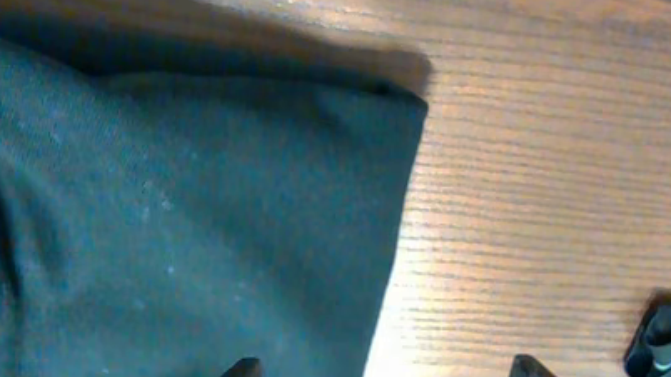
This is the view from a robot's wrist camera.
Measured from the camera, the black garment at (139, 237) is 0.19 metres away.
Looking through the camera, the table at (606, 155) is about 0.20 metres away.
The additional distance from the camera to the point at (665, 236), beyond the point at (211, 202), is 0.03 metres.
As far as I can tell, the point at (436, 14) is 0.18 metres from the camera.
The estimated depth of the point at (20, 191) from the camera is 0.18 metres.
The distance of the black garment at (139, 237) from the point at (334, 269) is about 0.07 metres.
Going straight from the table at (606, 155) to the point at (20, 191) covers 0.21 metres.
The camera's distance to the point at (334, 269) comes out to 0.20 metres.
